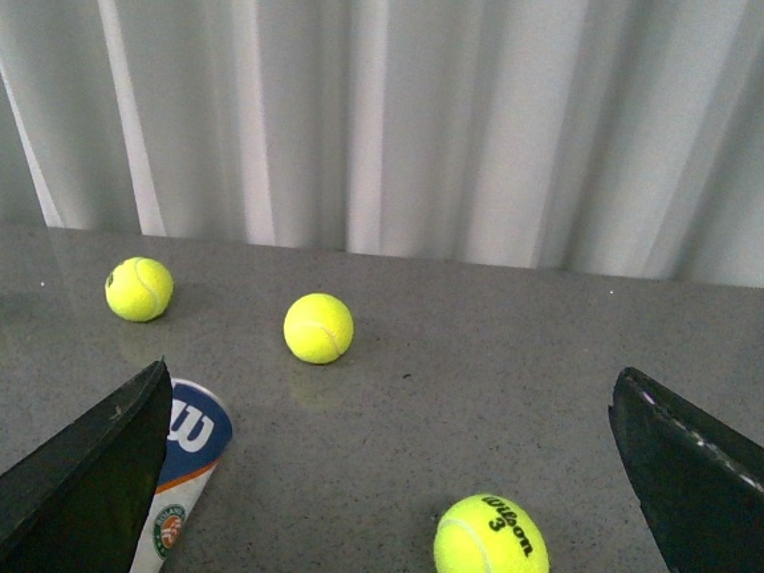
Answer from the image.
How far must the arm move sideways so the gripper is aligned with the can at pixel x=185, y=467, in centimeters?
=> Around 11.8 cm left.
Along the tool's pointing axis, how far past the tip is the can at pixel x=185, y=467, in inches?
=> Estimated 6.8 in.
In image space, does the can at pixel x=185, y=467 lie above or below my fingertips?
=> The can at pixel x=185, y=467 appears below the fingertips in the shot.
